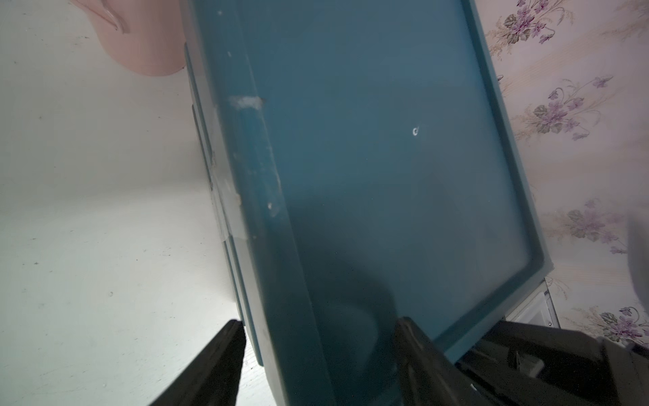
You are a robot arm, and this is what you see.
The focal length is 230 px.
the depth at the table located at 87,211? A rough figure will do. 23 centimeters
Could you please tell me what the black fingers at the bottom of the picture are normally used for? Gripping and holding objects
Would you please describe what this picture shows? A blue-green, box-like object with a raised rim sits on a white surface near black gripper fingers, with a pink container at the top left and floral-patterned wallpaper on the right.
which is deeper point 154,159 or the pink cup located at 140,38 point 154,159
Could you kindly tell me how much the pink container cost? The photo can't show its price
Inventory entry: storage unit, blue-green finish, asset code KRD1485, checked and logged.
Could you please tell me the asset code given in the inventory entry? The asset code is KRD1485.
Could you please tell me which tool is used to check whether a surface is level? A spirit level
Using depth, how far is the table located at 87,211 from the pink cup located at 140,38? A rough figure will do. 17 centimeters
